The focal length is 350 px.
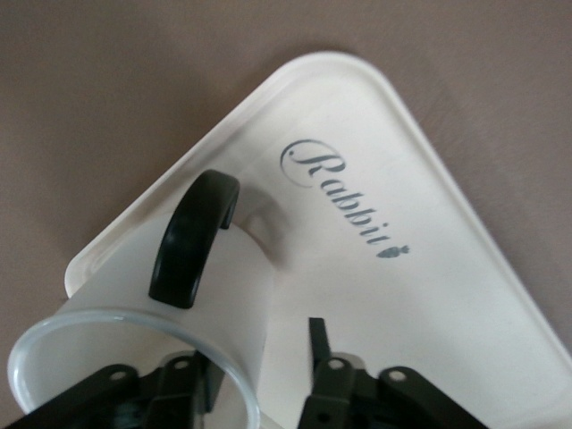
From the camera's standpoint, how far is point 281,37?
5.88 inches

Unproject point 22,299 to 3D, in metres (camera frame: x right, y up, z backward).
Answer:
(-0.178, -0.055, -0.229)

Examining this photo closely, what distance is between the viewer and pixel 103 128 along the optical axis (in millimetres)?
173

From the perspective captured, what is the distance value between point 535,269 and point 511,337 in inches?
1.94

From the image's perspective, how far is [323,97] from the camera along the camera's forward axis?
0.510ft

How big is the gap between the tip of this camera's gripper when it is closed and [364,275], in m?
0.071

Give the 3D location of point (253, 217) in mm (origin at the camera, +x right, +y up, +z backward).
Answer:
(-19, 0, -187)

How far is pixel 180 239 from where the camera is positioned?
10.9cm

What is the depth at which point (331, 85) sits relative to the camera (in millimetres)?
152

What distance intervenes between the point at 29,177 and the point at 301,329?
18.1cm

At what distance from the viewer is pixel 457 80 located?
0.153 metres

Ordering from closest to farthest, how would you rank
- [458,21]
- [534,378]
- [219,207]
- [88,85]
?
[219,207] → [458,21] → [88,85] → [534,378]

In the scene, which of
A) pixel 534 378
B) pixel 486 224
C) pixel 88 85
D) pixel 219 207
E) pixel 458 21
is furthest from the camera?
pixel 534 378

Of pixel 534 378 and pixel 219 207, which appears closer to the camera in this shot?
pixel 219 207

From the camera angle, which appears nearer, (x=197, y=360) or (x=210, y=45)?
(x=197, y=360)

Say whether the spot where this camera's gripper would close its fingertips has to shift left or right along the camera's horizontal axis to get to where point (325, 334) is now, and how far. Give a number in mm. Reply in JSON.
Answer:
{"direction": "right", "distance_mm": 26}

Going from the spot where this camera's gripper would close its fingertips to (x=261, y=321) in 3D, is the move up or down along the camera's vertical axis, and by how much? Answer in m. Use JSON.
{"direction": "up", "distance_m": 0.019}

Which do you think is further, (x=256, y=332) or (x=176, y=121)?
(x=176, y=121)

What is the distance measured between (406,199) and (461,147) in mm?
36

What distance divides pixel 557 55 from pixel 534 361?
0.184m

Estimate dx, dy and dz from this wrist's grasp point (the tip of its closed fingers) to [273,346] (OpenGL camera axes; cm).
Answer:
(0.0, -2.3, -6.7)

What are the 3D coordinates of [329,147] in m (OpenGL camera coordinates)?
(0.019, 0.034, -0.167)

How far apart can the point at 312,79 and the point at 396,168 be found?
0.193ft

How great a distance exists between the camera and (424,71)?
0.498 ft

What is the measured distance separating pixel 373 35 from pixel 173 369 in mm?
152

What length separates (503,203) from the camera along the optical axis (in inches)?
6.98

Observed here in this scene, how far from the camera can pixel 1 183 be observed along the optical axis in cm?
19.1
